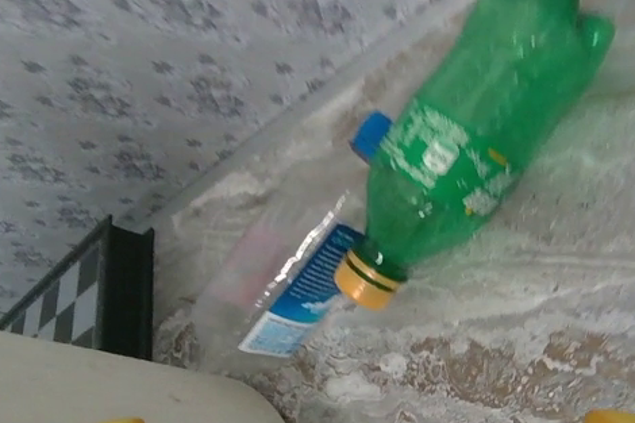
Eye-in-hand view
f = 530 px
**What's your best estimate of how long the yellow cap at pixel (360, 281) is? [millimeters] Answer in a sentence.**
Lengthwise, the yellow cap at pixel (360, 281) comes in at around 28 mm.

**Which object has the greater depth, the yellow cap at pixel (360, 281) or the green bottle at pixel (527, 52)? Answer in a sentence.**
Ranking the yellow cap at pixel (360, 281) and the green bottle at pixel (527, 52) by depth, the farther comes out as the yellow cap.

